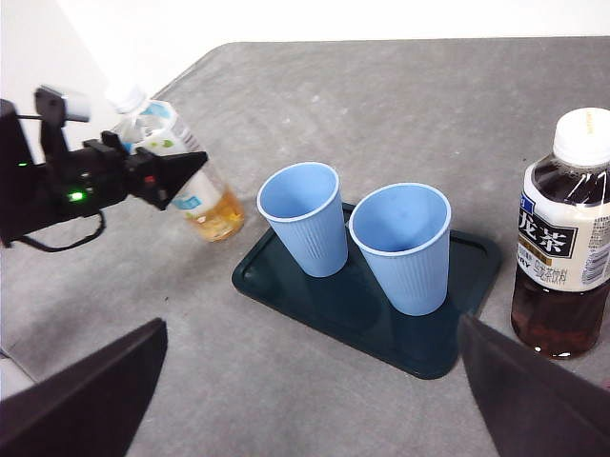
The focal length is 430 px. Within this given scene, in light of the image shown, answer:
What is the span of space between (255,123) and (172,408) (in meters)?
0.484

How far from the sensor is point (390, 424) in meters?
0.353

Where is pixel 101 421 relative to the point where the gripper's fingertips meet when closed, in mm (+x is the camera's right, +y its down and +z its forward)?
(-46, 12, -32)

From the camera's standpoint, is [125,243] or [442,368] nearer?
[442,368]

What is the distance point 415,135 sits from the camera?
1.957 feet

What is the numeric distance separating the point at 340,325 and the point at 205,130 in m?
0.498

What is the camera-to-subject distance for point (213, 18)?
1003 millimetres

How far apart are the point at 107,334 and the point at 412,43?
26.55 inches

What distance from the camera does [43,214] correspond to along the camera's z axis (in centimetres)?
38.9

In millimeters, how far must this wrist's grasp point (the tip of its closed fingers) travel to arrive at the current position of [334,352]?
302

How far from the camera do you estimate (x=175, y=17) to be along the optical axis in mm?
963

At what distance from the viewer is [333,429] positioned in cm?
36.3

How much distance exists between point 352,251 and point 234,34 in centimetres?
74.9

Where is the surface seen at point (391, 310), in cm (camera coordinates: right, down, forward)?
(7.6, 8.2, 41.8)

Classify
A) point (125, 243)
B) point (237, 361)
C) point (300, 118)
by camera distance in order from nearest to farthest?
point (237, 361)
point (125, 243)
point (300, 118)

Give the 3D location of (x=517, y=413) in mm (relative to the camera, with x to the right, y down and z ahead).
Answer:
(44, 40, 93)

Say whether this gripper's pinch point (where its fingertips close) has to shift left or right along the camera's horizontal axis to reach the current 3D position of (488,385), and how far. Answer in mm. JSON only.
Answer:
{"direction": "right", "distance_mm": 41}

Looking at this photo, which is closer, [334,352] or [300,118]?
[334,352]

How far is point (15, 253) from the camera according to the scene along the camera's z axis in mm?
689

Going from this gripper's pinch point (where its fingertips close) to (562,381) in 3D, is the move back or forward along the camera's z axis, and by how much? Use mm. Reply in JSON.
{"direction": "back", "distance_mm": 39}

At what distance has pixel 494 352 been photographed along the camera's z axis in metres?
0.100

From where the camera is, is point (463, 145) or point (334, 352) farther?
point (463, 145)

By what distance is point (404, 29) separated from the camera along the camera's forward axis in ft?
2.573

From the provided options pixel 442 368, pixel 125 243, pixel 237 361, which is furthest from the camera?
pixel 125 243

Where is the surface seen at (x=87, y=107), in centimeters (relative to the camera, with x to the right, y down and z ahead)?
(-20.3, -10.8, 38.9)

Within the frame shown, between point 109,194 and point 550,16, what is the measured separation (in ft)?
2.164

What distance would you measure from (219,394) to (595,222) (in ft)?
1.131
